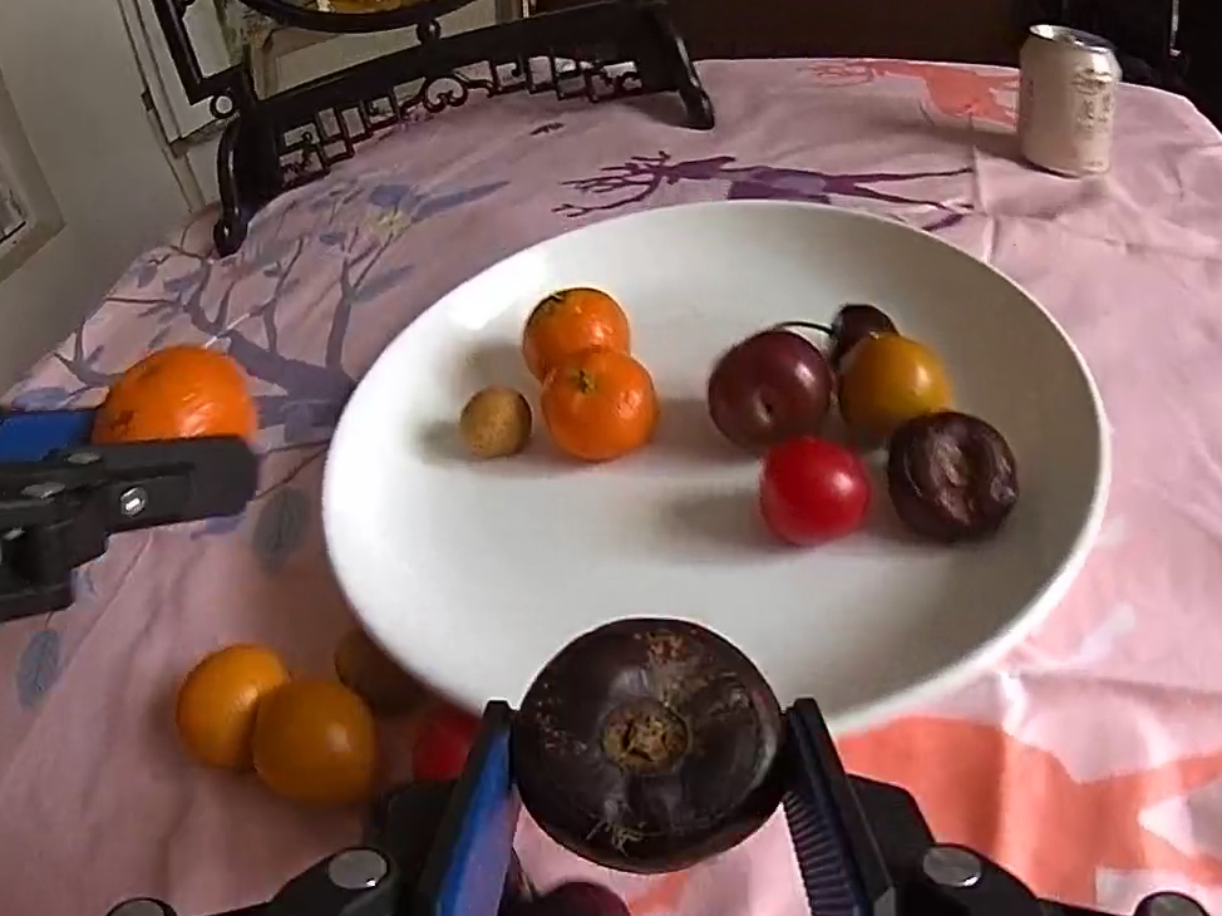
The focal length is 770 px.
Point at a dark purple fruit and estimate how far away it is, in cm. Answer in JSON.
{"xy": [775, 384], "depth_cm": 22.9}
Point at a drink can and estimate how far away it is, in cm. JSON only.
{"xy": [1068, 67], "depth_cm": 34.6}
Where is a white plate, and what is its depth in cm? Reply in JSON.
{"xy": [468, 565], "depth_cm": 23.8}
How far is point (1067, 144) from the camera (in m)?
0.379
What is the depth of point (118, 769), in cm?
20.6
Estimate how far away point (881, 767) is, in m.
0.183
